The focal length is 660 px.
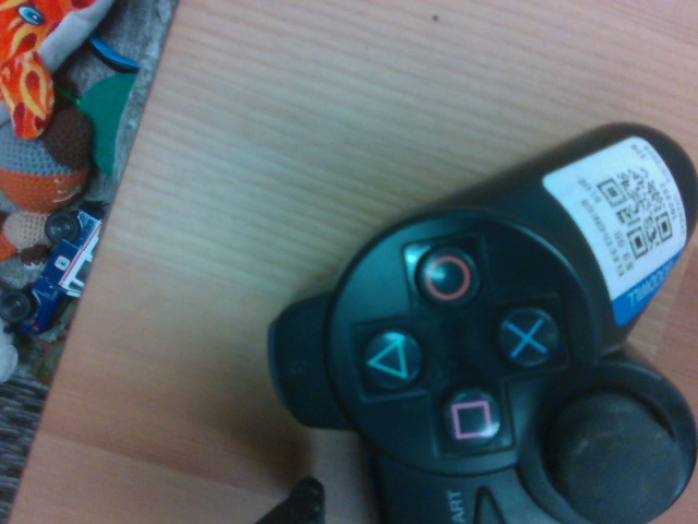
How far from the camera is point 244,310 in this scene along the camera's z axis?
150mm

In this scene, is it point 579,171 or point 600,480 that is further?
point 579,171

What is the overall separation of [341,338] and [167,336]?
55 millimetres

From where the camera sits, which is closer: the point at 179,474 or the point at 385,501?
the point at 385,501

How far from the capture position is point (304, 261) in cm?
15.0

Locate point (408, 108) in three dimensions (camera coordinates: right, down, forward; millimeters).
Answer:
(13, -33, 150)

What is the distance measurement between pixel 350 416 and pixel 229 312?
0.156ft

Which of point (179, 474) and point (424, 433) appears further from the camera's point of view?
point (179, 474)

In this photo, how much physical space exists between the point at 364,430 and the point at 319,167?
0.062 meters

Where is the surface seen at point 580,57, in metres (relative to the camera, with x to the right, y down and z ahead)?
(0.053, -0.045, 0.153)

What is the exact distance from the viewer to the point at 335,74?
0.148 m

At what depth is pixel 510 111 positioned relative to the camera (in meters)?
0.152

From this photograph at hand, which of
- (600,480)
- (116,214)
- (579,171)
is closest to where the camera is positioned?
(600,480)

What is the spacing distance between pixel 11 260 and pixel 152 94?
0.489m

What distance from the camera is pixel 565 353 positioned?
0.111m

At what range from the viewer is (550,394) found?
0.363 ft

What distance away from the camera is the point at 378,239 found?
11.0 centimetres

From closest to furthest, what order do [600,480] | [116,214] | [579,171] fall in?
1. [600,480]
2. [579,171]
3. [116,214]

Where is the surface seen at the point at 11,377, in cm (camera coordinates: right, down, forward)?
(-29.2, 10.5, 57.4)

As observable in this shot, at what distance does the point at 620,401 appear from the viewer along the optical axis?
0.348 ft

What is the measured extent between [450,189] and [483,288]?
0.046 metres

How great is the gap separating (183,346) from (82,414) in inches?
1.04

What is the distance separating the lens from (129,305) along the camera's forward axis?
147mm
